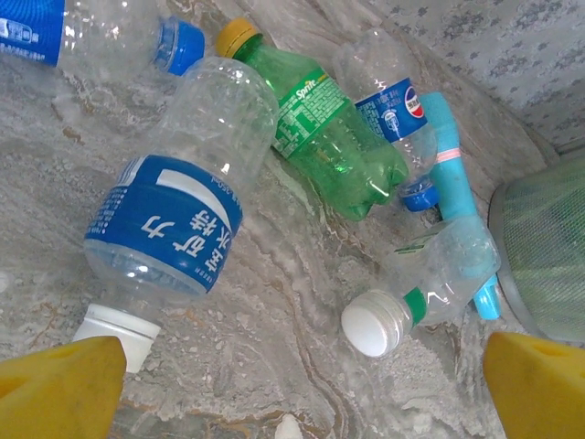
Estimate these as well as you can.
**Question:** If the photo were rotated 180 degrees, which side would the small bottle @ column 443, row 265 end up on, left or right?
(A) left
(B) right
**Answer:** A

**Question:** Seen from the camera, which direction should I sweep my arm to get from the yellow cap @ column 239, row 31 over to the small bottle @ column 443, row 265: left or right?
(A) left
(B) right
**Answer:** B

